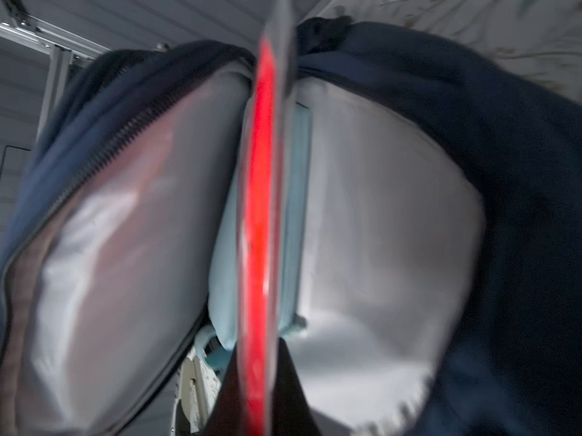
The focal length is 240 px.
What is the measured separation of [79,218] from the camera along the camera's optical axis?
0.315ft

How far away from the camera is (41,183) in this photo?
0.289ft

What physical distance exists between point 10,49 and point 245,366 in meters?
0.77

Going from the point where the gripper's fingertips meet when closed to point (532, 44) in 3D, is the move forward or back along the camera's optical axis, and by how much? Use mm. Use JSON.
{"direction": "forward", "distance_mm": 79}

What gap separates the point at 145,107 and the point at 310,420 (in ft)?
0.38

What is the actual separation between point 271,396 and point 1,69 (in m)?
0.76

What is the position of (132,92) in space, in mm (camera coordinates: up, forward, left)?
(49, 94, 66)

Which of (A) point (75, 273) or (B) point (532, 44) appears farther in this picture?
(B) point (532, 44)

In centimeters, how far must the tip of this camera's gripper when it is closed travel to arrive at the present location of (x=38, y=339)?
10.5

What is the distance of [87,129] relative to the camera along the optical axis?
89 millimetres

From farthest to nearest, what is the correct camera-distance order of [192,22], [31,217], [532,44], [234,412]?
[192,22] → [532,44] → [31,217] → [234,412]

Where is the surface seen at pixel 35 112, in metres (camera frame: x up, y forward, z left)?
(0.212, 0.459, 0.548)

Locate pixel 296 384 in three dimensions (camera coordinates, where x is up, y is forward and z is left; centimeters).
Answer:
(-4.4, 7.1, -0.1)

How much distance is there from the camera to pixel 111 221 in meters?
0.10

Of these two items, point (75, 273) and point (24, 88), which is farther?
point (24, 88)

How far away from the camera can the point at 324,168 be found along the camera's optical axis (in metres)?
0.14

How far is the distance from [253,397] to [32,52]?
76.7 centimetres

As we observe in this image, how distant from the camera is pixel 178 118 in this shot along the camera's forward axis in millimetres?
109

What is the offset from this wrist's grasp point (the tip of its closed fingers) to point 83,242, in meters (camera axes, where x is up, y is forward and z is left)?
(0.038, 0.005, 0.080)

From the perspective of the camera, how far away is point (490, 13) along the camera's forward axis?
193 millimetres

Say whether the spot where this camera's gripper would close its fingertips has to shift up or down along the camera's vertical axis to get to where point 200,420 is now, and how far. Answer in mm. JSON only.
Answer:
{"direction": "down", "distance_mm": 331}

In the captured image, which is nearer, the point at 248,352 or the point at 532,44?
the point at 248,352

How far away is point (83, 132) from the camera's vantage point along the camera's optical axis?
8.9 cm

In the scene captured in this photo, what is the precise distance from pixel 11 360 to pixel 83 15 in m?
0.61

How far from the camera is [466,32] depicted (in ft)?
0.67

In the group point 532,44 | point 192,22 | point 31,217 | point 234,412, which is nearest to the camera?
point 234,412

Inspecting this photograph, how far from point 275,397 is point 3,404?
0.14 m
